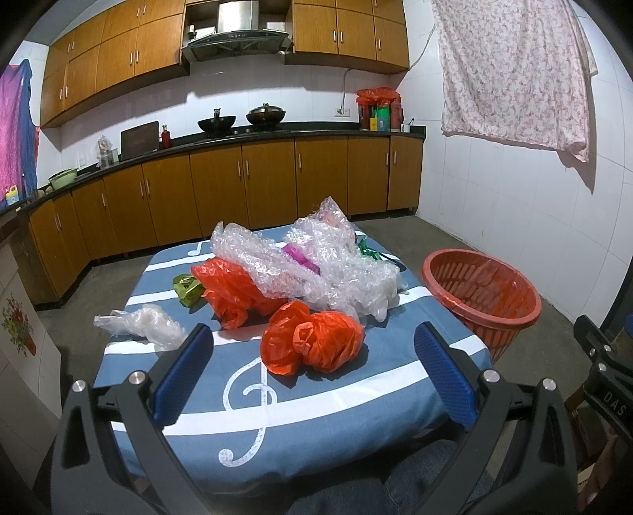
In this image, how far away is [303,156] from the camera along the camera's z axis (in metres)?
1.652

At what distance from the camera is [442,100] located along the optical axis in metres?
1.466

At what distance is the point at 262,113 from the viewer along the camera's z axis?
5.045 feet

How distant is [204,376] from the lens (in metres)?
0.249

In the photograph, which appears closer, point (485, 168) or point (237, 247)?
point (237, 247)

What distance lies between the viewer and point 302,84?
183.1cm

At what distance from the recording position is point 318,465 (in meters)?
0.169

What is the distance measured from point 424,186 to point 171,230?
7.058 ft

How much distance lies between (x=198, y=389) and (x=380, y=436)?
0.209 metres

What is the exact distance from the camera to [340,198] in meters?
1.891

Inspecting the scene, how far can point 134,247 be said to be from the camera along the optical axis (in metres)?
1.530

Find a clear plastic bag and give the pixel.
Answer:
(146, 323)

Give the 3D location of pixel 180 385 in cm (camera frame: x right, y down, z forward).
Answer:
(-5.0, 4.7, 7.2)

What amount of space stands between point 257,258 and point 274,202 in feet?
5.153

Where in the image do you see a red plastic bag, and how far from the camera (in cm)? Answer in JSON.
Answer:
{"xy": [230, 289], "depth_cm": 28.4}

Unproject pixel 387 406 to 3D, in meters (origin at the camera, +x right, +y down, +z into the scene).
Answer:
(0.075, 0.154, 0.214)

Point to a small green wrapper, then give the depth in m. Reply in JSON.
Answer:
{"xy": [186, 287], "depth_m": 0.373}

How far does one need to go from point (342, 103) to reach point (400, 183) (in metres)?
0.974

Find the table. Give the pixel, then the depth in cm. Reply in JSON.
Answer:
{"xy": [253, 400], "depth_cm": 22.7}

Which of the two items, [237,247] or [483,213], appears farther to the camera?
[483,213]

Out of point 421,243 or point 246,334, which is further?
point 421,243
